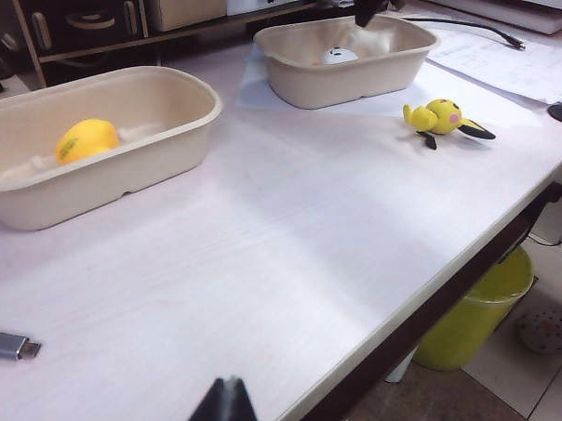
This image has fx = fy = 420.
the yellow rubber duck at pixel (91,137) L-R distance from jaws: 4.7 inches to the left
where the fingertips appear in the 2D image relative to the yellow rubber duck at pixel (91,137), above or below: below
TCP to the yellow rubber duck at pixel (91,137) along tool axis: 8.9 inches
